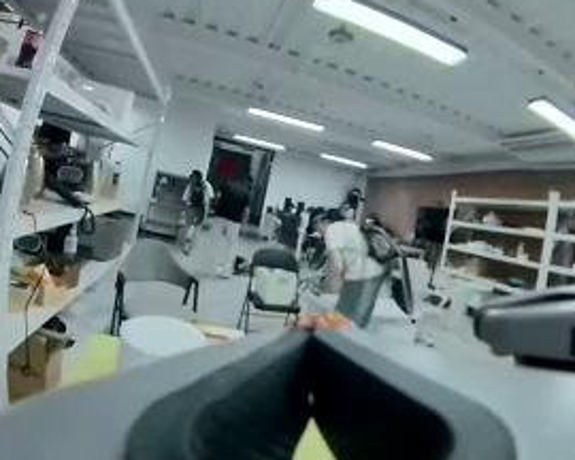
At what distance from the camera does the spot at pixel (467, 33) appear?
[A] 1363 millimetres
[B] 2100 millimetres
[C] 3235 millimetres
[B]
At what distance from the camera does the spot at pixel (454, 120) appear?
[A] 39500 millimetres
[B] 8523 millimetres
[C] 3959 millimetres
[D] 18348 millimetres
[C]
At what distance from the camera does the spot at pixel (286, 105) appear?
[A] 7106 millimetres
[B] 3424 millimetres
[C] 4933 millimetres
[C]
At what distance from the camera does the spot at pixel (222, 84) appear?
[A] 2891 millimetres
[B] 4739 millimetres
[B]
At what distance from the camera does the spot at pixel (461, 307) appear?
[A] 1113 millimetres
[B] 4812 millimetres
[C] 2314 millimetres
[B]
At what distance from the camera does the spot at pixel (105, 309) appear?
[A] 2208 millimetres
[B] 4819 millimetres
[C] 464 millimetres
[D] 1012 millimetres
[A]
